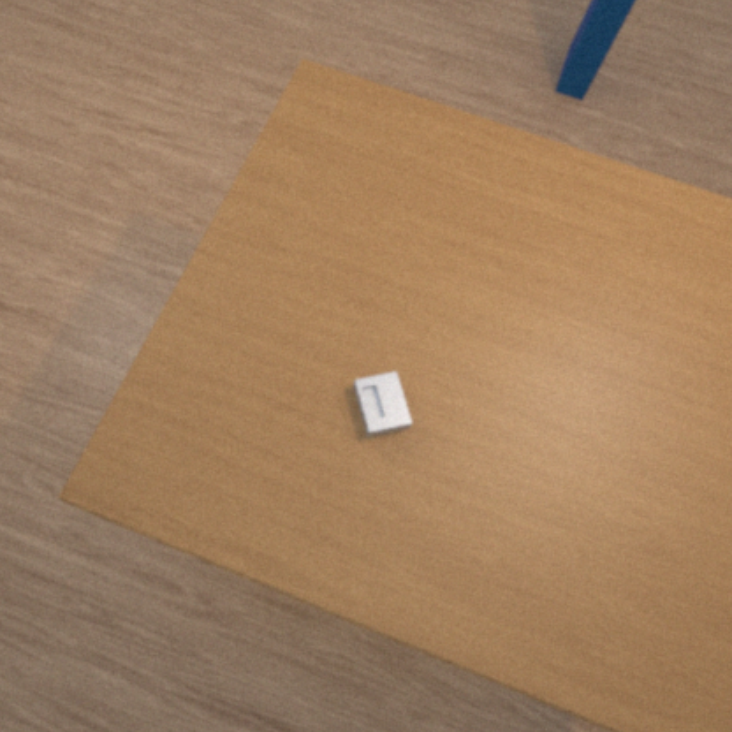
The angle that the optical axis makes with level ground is 66°.
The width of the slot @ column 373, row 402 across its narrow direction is 0.021 m.
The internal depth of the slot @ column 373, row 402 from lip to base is 0.008 m.
